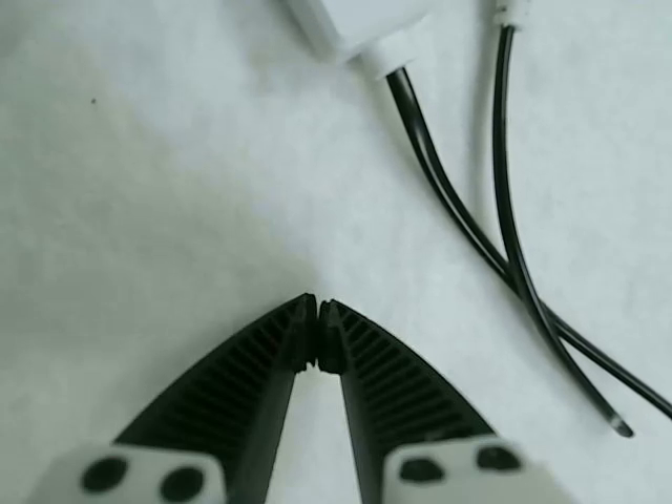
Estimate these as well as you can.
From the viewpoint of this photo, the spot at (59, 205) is 12.0 centimeters away.
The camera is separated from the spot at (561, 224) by 14.7 centimeters.
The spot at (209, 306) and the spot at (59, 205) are 4.5 centimeters apart.
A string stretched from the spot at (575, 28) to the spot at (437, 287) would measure 8.4 centimeters.
